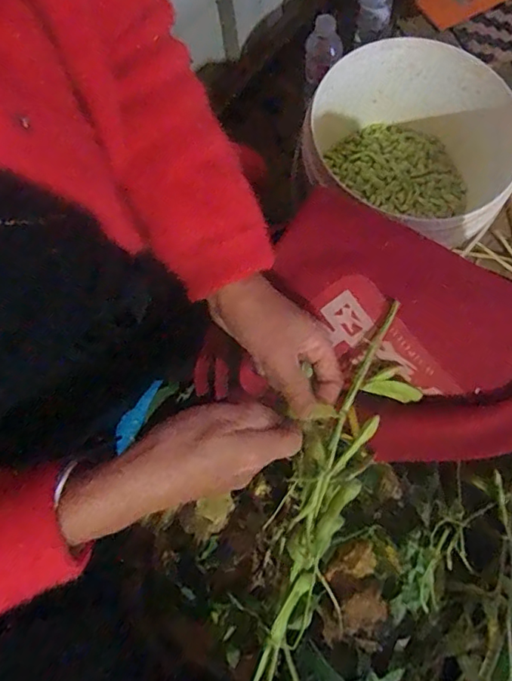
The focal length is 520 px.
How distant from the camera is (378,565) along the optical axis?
49.0 centimetres

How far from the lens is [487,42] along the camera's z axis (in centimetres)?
70.6

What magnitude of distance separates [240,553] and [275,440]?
18.9cm

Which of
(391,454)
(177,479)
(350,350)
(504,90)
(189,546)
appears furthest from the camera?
(504,90)

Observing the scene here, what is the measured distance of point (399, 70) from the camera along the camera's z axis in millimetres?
661

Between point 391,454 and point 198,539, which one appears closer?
point 391,454

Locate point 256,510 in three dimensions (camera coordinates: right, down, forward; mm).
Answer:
(4, 156, 518)

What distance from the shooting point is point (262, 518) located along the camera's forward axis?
20.32 inches

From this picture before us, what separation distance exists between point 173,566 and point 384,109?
0.644 meters

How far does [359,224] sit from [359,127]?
1.385 feet

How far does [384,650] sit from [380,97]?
66.3cm

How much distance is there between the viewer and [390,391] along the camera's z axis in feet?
1.331

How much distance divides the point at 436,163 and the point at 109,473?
660 mm

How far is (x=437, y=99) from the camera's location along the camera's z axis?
0.685 m

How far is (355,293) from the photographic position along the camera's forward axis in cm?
39.7

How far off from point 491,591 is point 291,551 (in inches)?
8.89

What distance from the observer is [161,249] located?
0.379 meters

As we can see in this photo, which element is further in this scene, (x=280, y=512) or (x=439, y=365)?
(x=280, y=512)

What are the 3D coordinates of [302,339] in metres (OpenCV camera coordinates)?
(0.035, -0.002, 0.382)

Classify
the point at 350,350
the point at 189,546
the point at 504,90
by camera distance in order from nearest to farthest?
the point at 350,350 < the point at 189,546 < the point at 504,90

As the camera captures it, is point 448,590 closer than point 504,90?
Yes

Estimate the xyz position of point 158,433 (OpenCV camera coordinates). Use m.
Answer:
(-0.056, 0.053, 0.329)

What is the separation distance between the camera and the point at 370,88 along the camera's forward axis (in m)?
0.699
